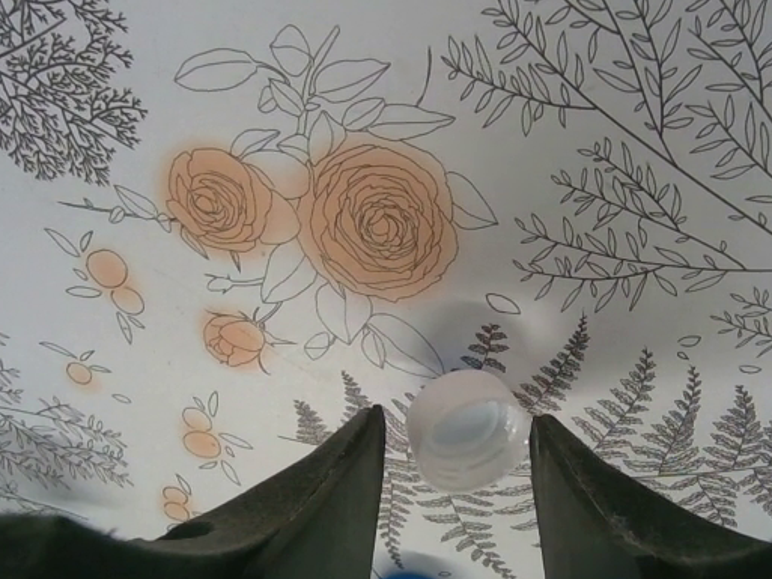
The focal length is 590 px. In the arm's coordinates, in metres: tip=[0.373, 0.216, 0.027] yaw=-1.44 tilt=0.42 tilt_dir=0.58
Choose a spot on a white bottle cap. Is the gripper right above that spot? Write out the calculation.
White bottle cap: at (468, 430)
Where the gripper would land: (456, 422)
Offset right in the image ~ 0.003 m
Offset up in the image ~ 0.000 m
Image right, in the arm's axes = (cos(yaw), sin(yaw)) = (cos(-1.44), sin(-1.44)) = (0.130, -0.991)
Image up, in the arm's axes = (-sin(yaw), cos(yaw)) = (0.991, 0.130)
Move = offset right * image right + offset up * image up = 0.003 * (0.130, -0.991) + 0.000 * (0.991, 0.130) = (0.000, -0.003) m
Target = tip + move = (0.373, 0.216) + (0.000, -0.003) = (0.373, 0.213) m
Distance to move = sqrt(0.000**2 + (-0.003)**2) = 0.003 m
Lined up (within 0.02 m)? 0.003 < 0.02, so yes
